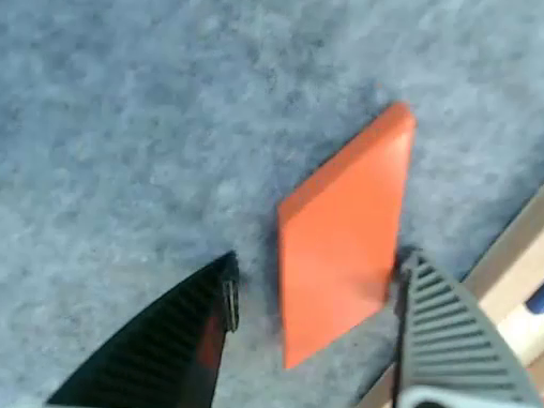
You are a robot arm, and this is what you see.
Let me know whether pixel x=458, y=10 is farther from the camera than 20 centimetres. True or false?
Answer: False.
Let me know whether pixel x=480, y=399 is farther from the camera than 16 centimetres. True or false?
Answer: False.
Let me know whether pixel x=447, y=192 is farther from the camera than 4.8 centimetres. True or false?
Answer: True.
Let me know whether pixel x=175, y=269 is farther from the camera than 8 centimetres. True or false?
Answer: True.
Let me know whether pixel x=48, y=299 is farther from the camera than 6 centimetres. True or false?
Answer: True.
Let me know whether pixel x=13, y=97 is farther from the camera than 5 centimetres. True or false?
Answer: True.
